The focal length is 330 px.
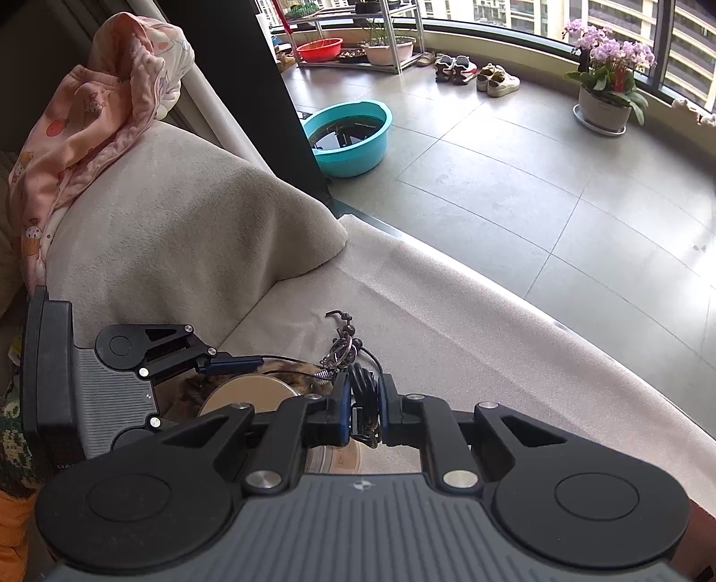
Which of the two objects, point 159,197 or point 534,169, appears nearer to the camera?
point 159,197

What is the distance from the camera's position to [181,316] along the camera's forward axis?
0.254m

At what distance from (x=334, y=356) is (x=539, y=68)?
192.4 centimetres

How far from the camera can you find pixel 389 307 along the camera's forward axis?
304mm

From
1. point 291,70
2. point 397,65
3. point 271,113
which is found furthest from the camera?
point 291,70

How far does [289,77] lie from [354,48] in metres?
0.532

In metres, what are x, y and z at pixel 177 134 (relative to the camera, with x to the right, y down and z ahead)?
(-0.213, -0.197, 0.308)

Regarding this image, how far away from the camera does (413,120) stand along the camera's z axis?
1.349 meters

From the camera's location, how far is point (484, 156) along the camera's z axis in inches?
44.80

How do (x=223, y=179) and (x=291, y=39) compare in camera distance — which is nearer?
(x=223, y=179)

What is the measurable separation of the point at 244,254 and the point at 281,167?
732mm

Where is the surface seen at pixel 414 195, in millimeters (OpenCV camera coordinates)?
(181, -375, 1109)

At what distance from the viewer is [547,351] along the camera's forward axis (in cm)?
24.6

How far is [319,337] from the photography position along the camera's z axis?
0.999ft

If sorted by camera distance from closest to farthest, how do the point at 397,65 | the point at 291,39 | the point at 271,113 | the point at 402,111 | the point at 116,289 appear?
the point at 116,289
the point at 271,113
the point at 402,111
the point at 397,65
the point at 291,39

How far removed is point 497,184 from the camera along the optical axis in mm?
1055

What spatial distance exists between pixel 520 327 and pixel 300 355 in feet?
0.641

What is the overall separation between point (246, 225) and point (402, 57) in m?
1.997

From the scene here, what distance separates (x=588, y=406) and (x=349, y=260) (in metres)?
0.261

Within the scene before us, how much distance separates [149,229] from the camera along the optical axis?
23.2 centimetres

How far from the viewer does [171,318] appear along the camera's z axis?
0.814 ft

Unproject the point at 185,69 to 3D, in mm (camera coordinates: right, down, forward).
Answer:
(-247, -327, 331)

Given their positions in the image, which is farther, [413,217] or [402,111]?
[402,111]
